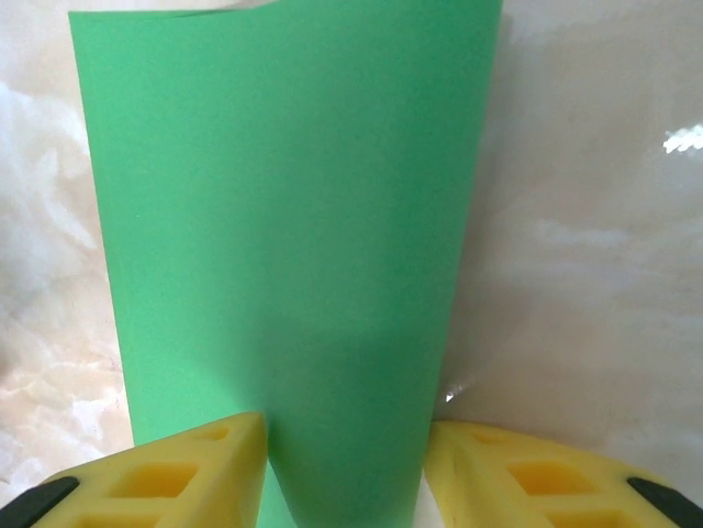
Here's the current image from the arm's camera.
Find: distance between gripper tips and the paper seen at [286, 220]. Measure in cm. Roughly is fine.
5cm
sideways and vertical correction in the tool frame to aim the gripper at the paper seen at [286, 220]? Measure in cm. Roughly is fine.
left 1cm, then up 5cm
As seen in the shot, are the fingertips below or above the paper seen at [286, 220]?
below
